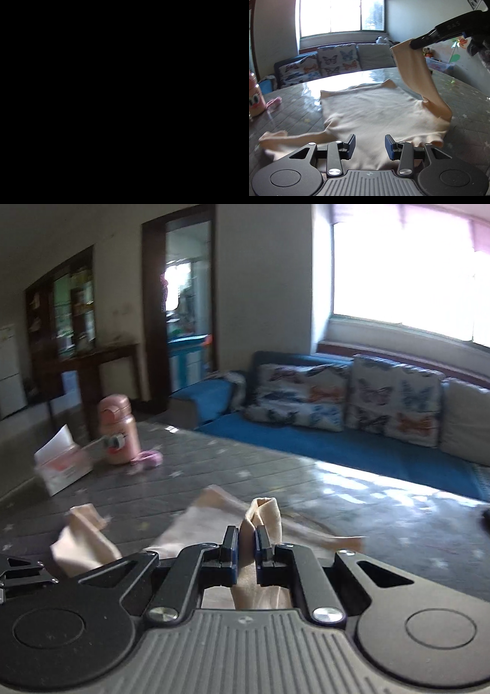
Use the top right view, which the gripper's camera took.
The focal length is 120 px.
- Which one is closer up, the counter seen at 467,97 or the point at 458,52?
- The counter seen at 467,97.
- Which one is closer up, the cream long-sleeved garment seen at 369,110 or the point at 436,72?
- The cream long-sleeved garment seen at 369,110.
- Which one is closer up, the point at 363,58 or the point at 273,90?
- The point at 273,90.
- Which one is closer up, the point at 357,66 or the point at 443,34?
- The point at 443,34.
